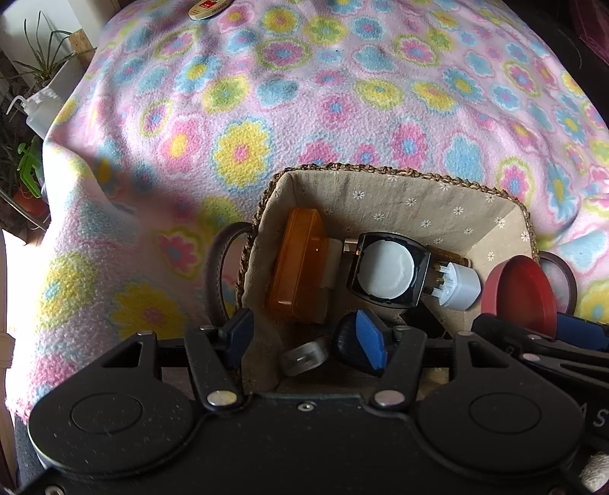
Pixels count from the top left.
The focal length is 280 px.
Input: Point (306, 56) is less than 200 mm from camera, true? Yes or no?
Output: no
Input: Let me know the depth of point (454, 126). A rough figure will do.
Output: From the lens, point (454, 126) is about 237 mm away.
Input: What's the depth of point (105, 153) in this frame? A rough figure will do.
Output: From the viewpoint of this photo, point (105, 153) is 250 mm away.
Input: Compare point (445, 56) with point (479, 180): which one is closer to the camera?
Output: Of point (479, 180) and point (445, 56), the one nearer the lens is point (479, 180).
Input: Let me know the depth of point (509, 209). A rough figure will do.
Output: Along the camera's viewing axis, point (509, 209) is 207 mm out.
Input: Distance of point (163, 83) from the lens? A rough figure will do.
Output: Relative to the camera, point (163, 83) sits at a depth of 267 mm.
